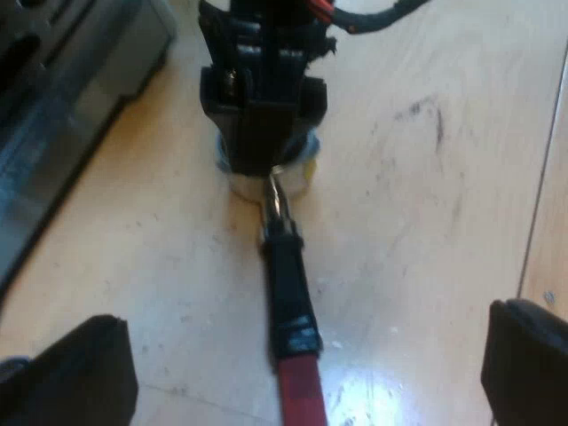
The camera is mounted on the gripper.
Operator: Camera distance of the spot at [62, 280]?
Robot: 32.3 centimetres
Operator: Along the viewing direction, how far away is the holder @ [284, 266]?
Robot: 30.5 centimetres
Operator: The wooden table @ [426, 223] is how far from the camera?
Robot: 33.9 centimetres
